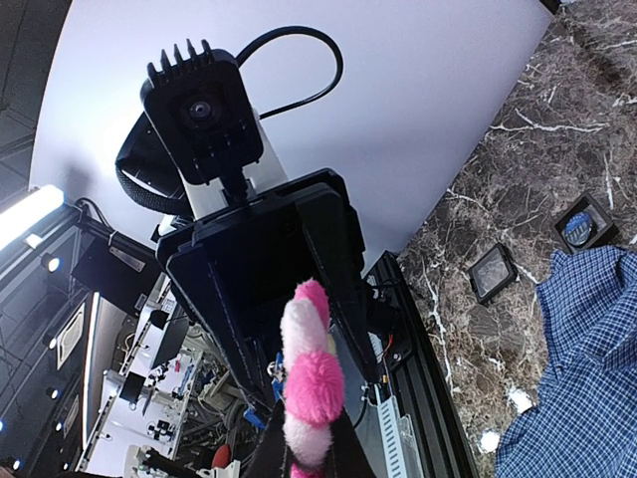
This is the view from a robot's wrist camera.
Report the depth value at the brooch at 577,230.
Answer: around 31.5 cm
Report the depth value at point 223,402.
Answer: around 250.8 cm
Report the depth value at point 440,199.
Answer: around 67.9 cm
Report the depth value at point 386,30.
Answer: around 55.4 cm
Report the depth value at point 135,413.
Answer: around 297.8 cm
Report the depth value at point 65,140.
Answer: around 65.9 cm
